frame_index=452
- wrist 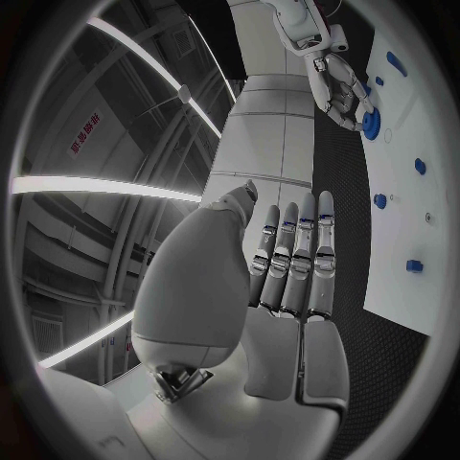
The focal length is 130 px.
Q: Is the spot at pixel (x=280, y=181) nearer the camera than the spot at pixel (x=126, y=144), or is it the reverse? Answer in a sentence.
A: The spot at pixel (x=280, y=181) is in front.
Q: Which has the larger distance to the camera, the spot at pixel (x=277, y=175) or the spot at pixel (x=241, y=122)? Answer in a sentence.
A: The more distant is the spot at pixel (x=241, y=122).
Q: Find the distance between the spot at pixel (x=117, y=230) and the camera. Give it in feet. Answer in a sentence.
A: It's roughly 5 ft from the lens.
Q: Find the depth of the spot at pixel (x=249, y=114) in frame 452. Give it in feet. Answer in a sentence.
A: The depth is 5 ft.
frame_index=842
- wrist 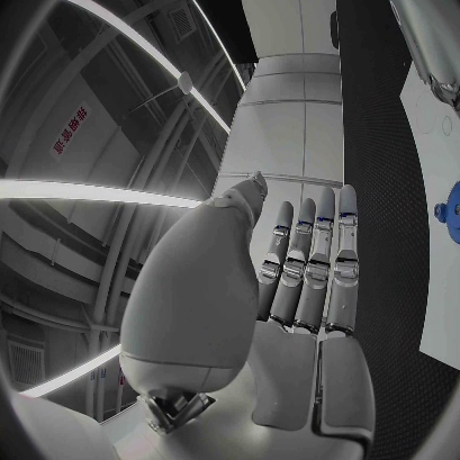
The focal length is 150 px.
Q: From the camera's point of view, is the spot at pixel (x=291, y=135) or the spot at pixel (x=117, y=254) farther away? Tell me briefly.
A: The spot at pixel (x=117, y=254).
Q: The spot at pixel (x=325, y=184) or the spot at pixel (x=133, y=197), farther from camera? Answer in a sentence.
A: That would be the spot at pixel (x=133, y=197).
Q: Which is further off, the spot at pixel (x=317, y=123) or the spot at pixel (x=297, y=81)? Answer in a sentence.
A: The spot at pixel (x=297, y=81) is deeper.
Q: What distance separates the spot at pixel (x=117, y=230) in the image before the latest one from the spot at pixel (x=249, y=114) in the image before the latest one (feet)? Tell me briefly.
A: Around 8 ft, point to point.
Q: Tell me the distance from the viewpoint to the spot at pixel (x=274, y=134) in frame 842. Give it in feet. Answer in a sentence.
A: I'd estimate 4 ft.
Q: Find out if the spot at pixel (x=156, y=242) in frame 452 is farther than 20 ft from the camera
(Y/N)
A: N
